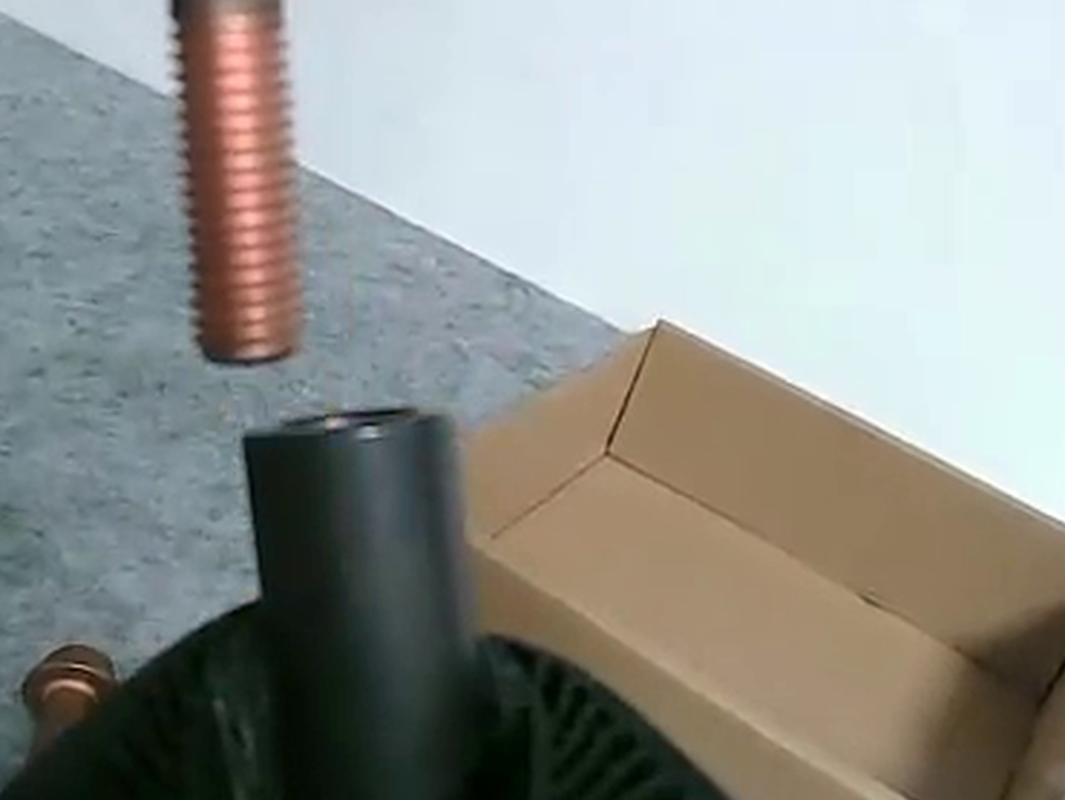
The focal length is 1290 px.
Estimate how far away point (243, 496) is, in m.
0.360
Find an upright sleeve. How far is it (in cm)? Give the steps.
Location: (355, 605)
Edges: (270, 643), (467, 622)
Span in pixels = √((467 − 270)² + (643 − 622)²) = 198 px
Actual span ≈ 1.8 cm
Depth = focal length × actual span / span in pixels = 1290 × 1.8 / 198 = 11.7 cm
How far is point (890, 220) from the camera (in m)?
0.453
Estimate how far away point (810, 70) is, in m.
0.450
